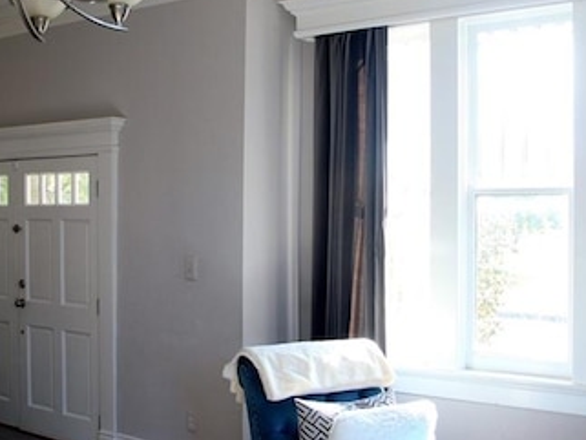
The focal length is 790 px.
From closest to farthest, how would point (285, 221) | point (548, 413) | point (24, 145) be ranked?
point (548, 413) < point (285, 221) < point (24, 145)

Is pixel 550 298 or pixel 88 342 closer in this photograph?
pixel 550 298

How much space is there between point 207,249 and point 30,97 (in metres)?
1.87

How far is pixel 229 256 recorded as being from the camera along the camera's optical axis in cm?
427

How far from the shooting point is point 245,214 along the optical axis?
4.23 meters

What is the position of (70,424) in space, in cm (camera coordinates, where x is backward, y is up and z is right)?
(-506, -130, -142)

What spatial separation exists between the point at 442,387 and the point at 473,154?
1.20 meters

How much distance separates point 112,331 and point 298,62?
1949mm

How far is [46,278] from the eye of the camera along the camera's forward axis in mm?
5216

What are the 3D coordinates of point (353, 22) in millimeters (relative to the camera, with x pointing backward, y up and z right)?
(-4171, 1037, 317)

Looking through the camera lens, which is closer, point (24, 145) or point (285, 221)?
point (285, 221)

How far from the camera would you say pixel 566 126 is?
3797 millimetres

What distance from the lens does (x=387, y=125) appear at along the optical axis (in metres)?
4.21

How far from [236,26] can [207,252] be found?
1.23 metres

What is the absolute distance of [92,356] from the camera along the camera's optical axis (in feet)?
16.2

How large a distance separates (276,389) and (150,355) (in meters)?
1.43

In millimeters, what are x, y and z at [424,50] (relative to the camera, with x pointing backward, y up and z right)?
(-4239, 907, 702)

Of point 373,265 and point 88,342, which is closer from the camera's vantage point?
point 373,265

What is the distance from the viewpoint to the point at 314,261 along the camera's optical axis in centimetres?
440

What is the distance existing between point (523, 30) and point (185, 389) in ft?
8.62

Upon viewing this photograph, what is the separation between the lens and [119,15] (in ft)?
8.36

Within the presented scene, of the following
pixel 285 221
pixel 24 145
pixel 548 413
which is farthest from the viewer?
pixel 24 145

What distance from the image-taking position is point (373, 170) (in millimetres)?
4188
